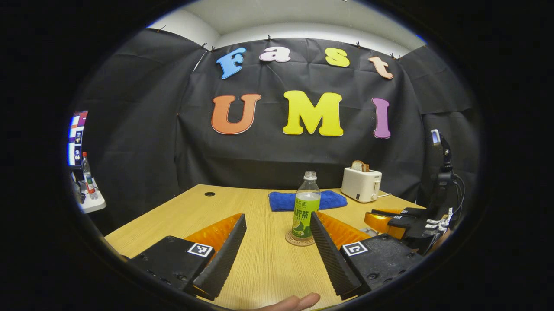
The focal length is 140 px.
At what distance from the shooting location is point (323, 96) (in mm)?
629

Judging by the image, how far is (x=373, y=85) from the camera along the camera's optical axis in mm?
616

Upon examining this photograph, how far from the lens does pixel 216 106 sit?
2.113 feet

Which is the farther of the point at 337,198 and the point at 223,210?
the point at 337,198

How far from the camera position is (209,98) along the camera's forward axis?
644 millimetres

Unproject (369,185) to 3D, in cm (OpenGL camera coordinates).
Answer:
(38.2, -13.5, -46.1)

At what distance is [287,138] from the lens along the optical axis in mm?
635

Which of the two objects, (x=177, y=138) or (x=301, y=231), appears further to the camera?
(x=177, y=138)

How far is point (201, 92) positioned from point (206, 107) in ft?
0.450

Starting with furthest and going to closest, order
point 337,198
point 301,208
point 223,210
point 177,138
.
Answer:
1. point 177,138
2. point 337,198
3. point 223,210
4. point 301,208

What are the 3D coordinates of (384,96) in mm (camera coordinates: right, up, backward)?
(707, 452, -606)

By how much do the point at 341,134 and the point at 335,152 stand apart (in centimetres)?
11.1

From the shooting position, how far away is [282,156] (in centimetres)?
63.7

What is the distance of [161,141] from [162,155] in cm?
8.8

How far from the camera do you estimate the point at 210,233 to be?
0.299 ft

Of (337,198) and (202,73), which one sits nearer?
(337,198)

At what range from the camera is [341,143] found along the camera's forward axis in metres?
0.641

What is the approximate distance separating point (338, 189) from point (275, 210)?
15.73 inches

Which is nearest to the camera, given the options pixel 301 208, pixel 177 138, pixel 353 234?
pixel 353 234

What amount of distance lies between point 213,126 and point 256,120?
23.6 cm

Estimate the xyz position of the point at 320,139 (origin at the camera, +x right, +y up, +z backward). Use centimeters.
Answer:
(21.5, 10.0, -64.0)

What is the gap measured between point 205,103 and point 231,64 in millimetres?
349

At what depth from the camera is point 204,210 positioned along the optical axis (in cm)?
37.9
